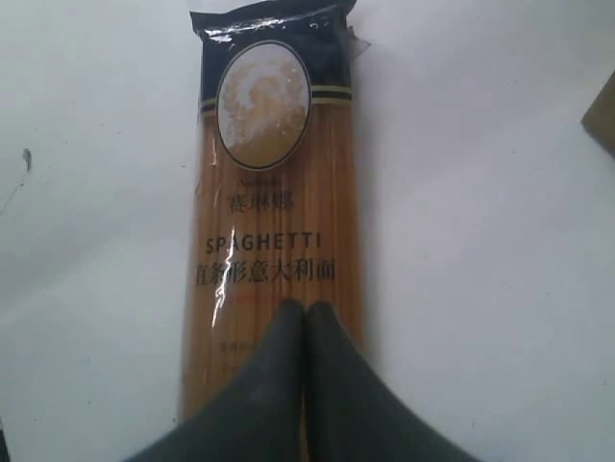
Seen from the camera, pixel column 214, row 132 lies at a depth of 10 inches.
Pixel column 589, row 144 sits 9 inches from the camera.
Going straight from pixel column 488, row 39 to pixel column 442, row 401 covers 7 inches.
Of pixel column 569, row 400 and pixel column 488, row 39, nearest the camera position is pixel column 569, row 400.
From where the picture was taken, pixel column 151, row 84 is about 12 inches away.
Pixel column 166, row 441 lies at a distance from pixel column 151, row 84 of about 11 inches.
